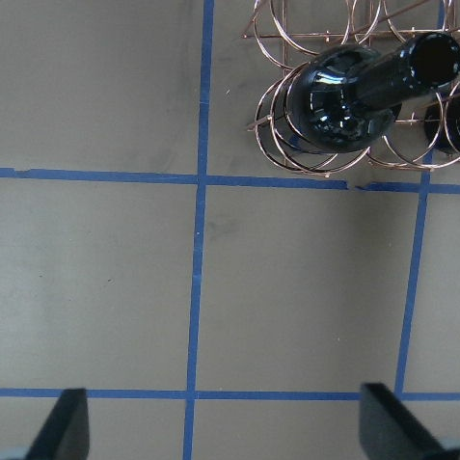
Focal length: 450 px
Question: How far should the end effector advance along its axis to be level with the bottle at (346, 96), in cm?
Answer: About 12 cm.

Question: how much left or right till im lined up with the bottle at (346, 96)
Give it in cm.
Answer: Right by 9 cm.

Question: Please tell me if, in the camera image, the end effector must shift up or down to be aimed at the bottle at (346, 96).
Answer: Up.

